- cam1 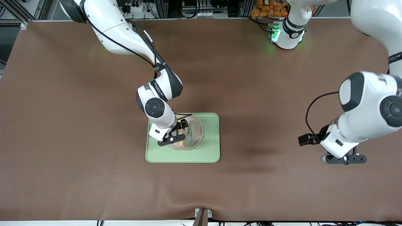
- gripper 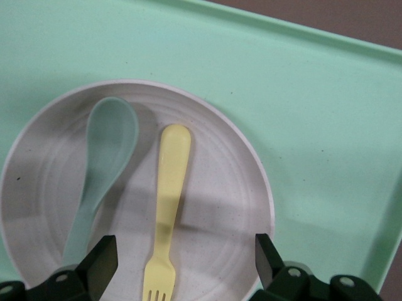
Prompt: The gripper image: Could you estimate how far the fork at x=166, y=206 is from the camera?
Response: 18.5cm

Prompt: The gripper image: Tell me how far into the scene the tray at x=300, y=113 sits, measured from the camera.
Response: 17.8cm

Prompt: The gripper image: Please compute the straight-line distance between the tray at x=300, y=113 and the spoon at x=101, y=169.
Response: 15.3cm

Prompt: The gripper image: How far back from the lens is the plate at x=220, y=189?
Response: 18.8cm

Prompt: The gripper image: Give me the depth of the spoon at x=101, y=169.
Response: 17.9cm

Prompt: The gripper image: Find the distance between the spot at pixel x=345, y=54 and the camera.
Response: 17.0cm

